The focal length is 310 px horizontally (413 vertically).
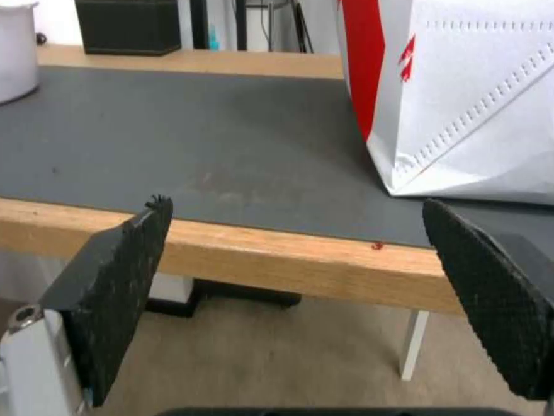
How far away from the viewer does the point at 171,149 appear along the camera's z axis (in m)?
0.329

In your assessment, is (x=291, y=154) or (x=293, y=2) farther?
(x=293, y=2)

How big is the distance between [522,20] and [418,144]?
0.086m

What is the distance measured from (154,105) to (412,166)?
0.357 m

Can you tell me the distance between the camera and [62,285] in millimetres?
79

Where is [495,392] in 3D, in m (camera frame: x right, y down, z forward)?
(0.710, 0.450, 0.991)

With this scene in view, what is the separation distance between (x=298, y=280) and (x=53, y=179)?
23.8 cm

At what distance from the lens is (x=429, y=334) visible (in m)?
1.154

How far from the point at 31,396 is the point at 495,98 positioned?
0.276 m

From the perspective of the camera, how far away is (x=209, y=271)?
236 millimetres

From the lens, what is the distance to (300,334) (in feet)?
3.782

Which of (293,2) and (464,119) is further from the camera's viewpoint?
(293,2)

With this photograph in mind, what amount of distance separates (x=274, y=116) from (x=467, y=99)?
9.30 inches

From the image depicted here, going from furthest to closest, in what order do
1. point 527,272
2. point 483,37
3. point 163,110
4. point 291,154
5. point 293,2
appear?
1. point 293,2
2. point 163,110
3. point 291,154
4. point 483,37
5. point 527,272

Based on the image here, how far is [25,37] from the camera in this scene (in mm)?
449

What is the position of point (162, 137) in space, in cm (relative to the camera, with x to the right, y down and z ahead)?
(-13.3, -6.1, 35.5)

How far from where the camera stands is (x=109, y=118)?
1.318 feet

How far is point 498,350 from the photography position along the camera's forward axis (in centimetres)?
8.8

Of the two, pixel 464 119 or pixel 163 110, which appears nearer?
pixel 464 119

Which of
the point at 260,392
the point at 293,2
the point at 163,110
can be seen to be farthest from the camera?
the point at 293,2

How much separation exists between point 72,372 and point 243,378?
104.0 centimetres

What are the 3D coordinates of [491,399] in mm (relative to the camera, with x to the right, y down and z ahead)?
(683, 457, 970)

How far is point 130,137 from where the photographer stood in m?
0.355
